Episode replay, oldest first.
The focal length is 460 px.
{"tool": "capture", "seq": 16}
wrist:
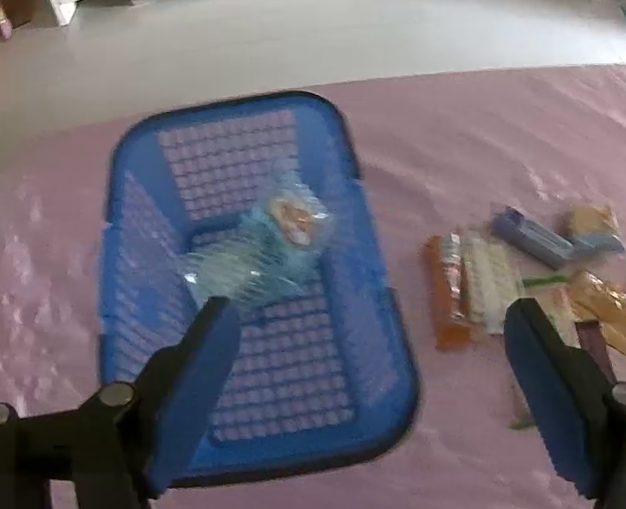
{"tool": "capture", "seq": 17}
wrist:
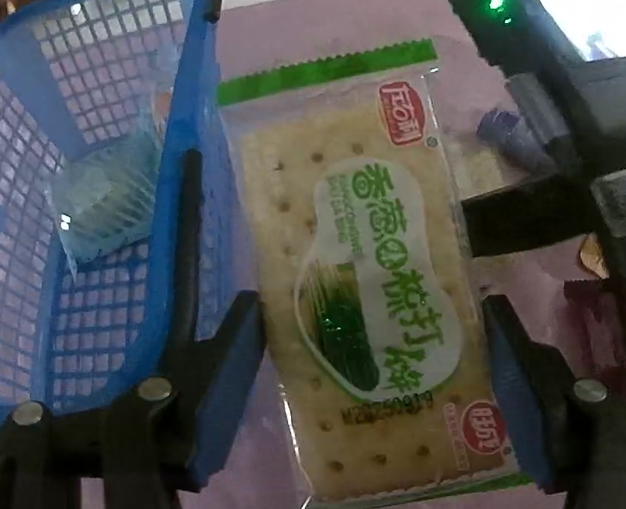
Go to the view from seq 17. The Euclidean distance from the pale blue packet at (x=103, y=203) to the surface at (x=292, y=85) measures 17.8cm.
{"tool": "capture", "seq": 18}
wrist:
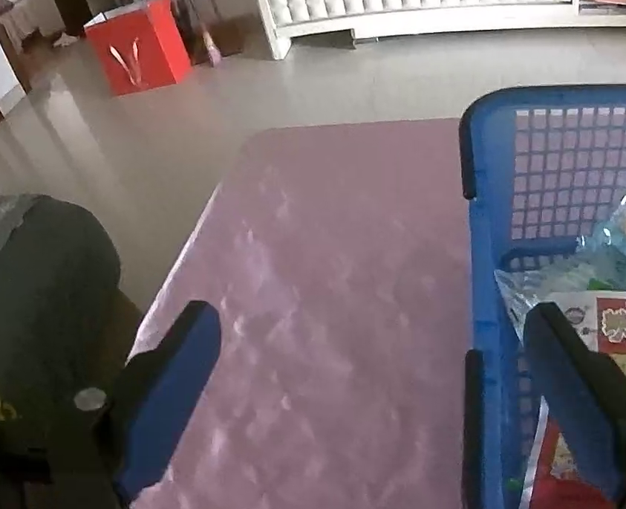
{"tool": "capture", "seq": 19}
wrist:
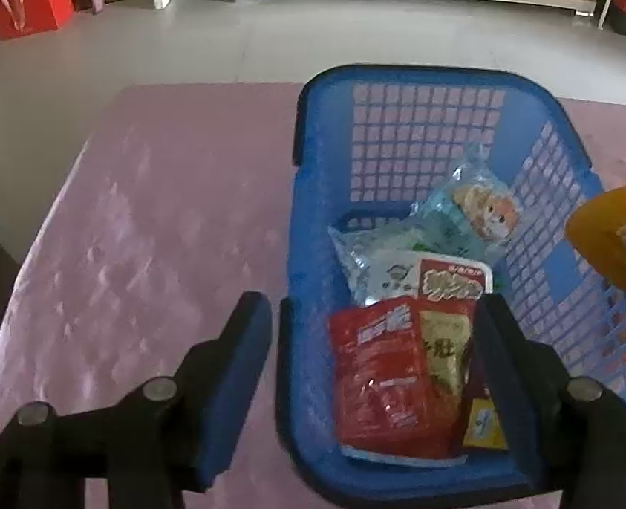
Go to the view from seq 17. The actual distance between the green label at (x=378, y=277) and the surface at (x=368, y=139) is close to 3.6cm.
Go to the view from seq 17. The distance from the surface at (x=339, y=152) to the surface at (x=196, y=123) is 5.3cm.
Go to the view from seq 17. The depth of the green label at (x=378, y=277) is 11.2cm.
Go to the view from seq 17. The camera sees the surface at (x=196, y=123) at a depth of 14.0cm.
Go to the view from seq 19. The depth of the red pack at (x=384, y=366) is 27.1cm.
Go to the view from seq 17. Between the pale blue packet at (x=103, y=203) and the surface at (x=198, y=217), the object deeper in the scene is the pale blue packet at (x=103, y=203).
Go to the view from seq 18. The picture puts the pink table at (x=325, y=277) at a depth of 36.1cm.
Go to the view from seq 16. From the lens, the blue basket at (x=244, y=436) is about 33.9cm away.
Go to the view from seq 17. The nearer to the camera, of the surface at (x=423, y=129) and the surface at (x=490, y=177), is the surface at (x=423, y=129).
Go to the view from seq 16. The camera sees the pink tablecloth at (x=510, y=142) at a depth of 46.2cm.
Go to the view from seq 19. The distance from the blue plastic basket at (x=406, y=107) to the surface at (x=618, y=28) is 171.0cm.
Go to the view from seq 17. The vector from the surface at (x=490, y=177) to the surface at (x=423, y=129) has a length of 16.1cm.
